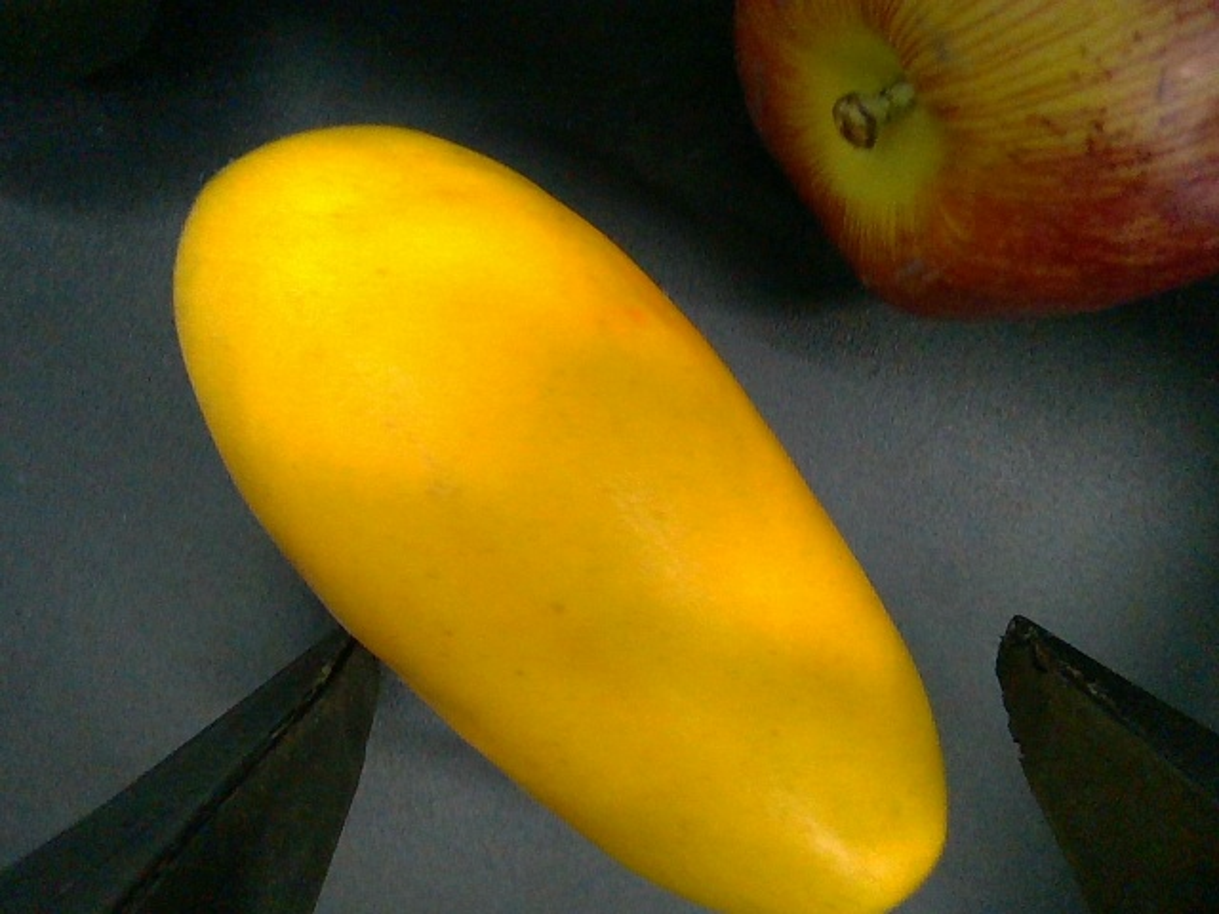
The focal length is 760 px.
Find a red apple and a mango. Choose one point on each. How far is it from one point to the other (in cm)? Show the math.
Red apple: at (991, 151), depth ≈ 7.7 cm
Mango: at (553, 516), depth ≈ 7.5 cm
Gap in the image plane ≈ 5.8 cm
Depth gap = 7.7 − 7.5 = 0.2 cm
Total distance = √(gap in the image plane² + depth gap²) = √(5.8² + 0.2²) = 5.8 cm
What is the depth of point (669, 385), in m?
0.083
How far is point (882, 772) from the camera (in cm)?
8.4
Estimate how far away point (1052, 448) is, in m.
0.144
